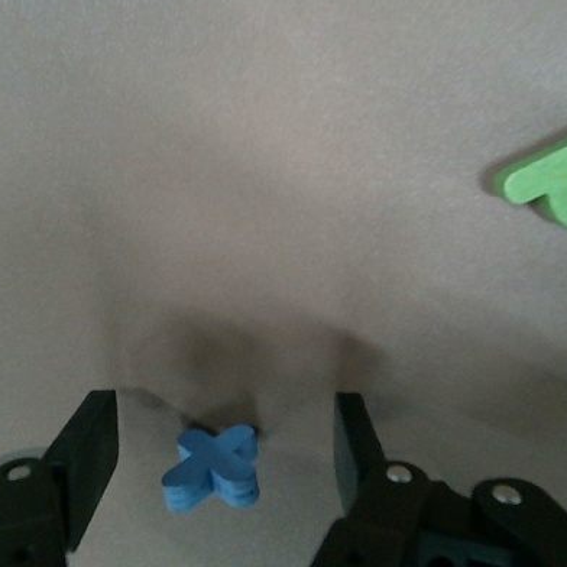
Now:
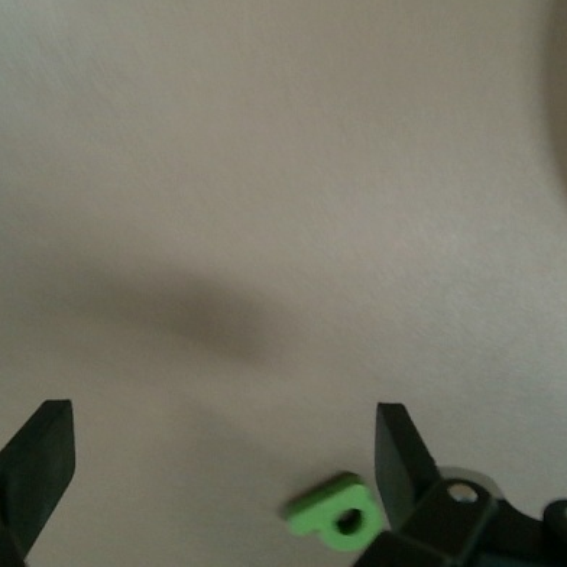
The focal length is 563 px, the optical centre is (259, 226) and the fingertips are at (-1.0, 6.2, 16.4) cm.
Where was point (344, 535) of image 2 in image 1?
out of view
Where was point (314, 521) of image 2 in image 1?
[540, 182]
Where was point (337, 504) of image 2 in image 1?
out of view
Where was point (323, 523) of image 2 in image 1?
[558, 185]
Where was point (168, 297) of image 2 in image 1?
out of view
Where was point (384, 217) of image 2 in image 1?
out of view
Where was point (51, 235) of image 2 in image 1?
out of view
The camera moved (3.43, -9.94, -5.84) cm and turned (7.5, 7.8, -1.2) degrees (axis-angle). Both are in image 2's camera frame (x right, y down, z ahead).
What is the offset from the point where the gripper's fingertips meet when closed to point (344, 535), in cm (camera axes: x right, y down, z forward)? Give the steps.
Same point in image 1: out of view, so can't triangulate
Estimated depth: about 20.9 cm
Right of the camera = (x - centre x) * depth / focal length = (344 - 259) * 20.9 / 563 = 3.2 cm
Down from the camera = (y - centre y) * depth / focal length = (535 - 226) * 20.9 / 563 = 11.5 cm
From the fingertips = (right, down, depth) - fingertips = (3.2, 11.5, 20.9) - (-1.0, 6.2, 16.4) = (4.2, 5.3, 4.5) cm
Between the fingers? no
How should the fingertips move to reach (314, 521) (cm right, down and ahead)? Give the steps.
Same point in image 1: (540, 182)
Lens distortion: small
With the camera's turn undone = (540, 182) rotated by (-7.5, -7.8, 1.2) degrees = (450, 261)
Disparity in y = 261 - 521 = -260 px
Pixels from centre = 261 - 226 = 35 px
Depth = (focal length * move down - pixels from centre * move ahead) / disparity = (563 * (-9.94) - 35 * (-5.84)) / (-260) = (-5596.22 - (-204.4)) / (-260) = -5391.82 / (-260) = 20.7 cm
Right of the camera = (x - centre x) * depth / focal length = (314 - 259) * 20.7 / 563 = 2.0 cm
Down from the camera = (y - centre y) * depth / focal length = (521 - 226) * 20.7 / 563 = 10.8 cm
From the fingertips = (right, down, depth) - fingertips = (2.0, 10.8, 20.7) - (-1.0, 6.2, 16.4) = (3.0, 4.6, 4.3) cm
Between the fingers? no
